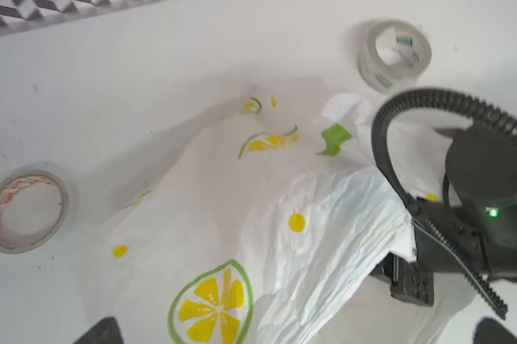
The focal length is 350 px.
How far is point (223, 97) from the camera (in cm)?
53.1
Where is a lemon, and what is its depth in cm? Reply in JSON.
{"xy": [211, 308], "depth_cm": 24.3}
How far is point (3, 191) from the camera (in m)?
0.418
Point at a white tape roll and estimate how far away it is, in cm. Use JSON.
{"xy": [383, 54], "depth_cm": 59.6}
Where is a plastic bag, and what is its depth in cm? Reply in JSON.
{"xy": [239, 253], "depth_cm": 25.3}
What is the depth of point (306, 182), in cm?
26.0
